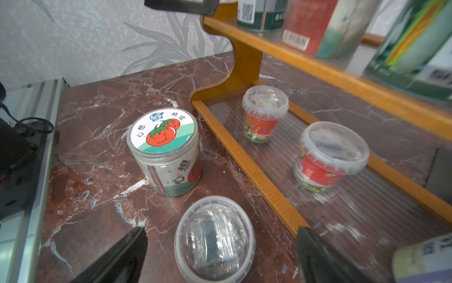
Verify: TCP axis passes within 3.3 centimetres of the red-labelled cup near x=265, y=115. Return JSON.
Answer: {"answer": false}
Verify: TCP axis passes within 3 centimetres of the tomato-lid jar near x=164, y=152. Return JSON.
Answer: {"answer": false}
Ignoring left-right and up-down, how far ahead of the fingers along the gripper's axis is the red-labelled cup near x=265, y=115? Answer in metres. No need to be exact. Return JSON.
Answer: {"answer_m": 0.16}
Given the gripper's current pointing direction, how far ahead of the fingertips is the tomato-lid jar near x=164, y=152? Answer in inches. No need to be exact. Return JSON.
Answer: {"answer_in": 3}
